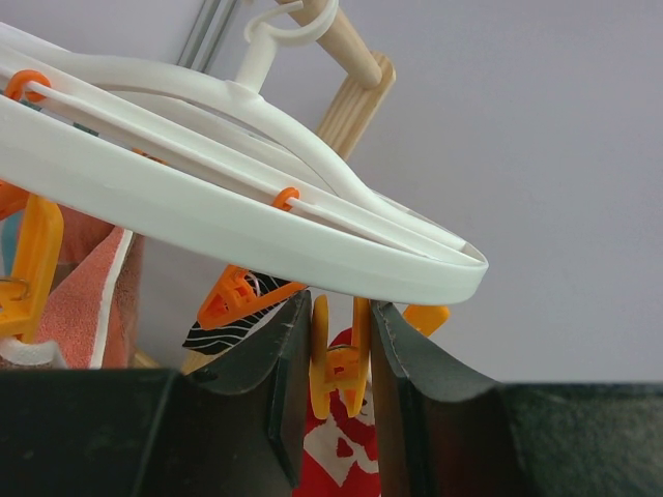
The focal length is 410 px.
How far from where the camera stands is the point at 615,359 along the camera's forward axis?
0.50 metres

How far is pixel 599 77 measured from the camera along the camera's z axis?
47.3cm

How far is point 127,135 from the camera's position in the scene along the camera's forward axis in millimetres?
163

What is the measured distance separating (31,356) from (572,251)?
545 mm

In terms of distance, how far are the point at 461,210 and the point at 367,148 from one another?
15.0 centimetres

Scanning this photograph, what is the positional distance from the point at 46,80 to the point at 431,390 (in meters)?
0.18

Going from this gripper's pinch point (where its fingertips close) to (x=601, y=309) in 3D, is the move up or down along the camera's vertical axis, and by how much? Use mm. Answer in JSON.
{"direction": "down", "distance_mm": 56}

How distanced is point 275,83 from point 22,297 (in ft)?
1.71

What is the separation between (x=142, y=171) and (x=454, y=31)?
525mm

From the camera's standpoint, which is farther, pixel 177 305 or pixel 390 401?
pixel 177 305

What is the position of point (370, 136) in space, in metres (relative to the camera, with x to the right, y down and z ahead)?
(0.045, -0.152, 0.543)

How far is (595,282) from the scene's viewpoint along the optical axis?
500mm

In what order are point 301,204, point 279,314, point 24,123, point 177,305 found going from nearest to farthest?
point 24,123 → point 279,314 → point 301,204 → point 177,305

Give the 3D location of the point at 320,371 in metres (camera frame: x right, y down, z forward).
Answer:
(-0.006, 0.043, 0.141)

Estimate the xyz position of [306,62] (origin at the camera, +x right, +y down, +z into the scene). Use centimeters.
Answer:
(-4.2, -25.6, 55.3)

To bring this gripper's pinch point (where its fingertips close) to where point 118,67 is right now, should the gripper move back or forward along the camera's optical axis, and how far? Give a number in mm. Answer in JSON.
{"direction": "forward", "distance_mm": 73}

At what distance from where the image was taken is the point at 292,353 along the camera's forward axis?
9.1 cm

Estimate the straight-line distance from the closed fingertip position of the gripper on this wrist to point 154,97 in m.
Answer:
0.17

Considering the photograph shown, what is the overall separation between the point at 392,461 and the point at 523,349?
511 mm

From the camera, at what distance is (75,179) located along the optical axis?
0.285ft

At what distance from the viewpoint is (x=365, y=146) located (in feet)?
1.79

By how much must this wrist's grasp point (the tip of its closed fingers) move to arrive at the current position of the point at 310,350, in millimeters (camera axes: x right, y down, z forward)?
(-10, 14, -16)

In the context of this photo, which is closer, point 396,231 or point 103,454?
point 103,454

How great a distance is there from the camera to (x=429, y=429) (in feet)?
0.17

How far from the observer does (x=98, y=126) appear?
162mm

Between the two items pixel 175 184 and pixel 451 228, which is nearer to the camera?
pixel 175 184

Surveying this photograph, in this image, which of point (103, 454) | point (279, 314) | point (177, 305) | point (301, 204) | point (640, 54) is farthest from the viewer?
point (177, 305)
